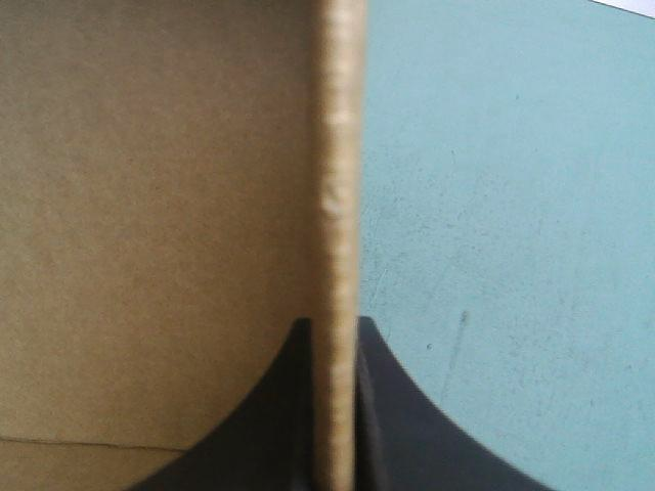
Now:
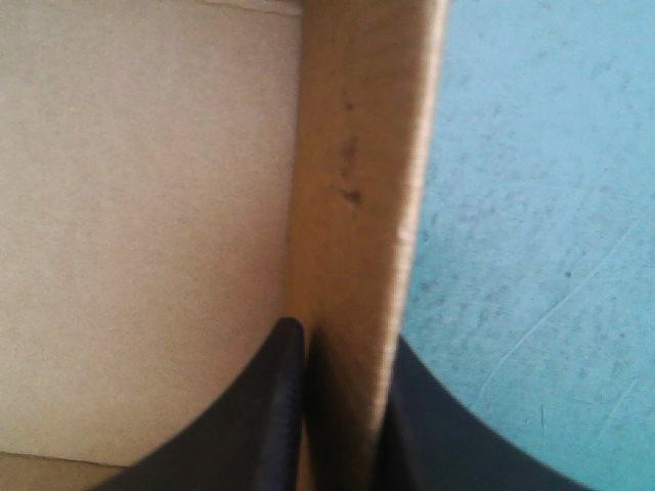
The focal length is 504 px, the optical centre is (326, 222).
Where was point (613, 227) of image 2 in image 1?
[363, 204]
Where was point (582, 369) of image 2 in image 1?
[361, 265]
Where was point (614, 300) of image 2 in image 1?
[369, 234]
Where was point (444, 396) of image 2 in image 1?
on the gripper
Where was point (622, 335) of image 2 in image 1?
[376, 248]
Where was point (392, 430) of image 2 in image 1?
on the gripper
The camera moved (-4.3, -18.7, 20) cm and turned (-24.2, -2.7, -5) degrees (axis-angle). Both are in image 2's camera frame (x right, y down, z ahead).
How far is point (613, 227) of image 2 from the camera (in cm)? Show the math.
Match in image 1: (363, 204)
Lens distortion: small
With the camera's turn undone = (363, 204) rotated by (24.2, 2.7, 5) degrees = (405, -22)
Shift in y = -22 - 227 = -249 px
Pixels from centre = -22 - 222 = -244 px
Depth = (focal length * move down - pixels from centre * move ahead) / shift = (504 * (-18.7) - (-244) * 20) / (-249) = (-9424.8 - (-4880)) / (-249) = -4544.8 / (-249) = 18.3 cm
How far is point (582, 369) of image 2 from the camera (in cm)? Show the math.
Match in image 1: (361, 265)
Lens distortion: small
With the camera's turn undone = (361, 265) rotated by (24.2, 2.7, 5) degrees = (394, 50)
Shift in y = 50 - 369 = -319 px
Pixels from centre = 50 - 222 = -172 px
Depth = (focal length * move down - pixels from centre * move ahead) / shift = (504 * (-18.7) - (-172) * 20) / (-319) = (-9424.8 - (-3440)) / (-319) = -5984.8 / (-319) = 18.8 cm
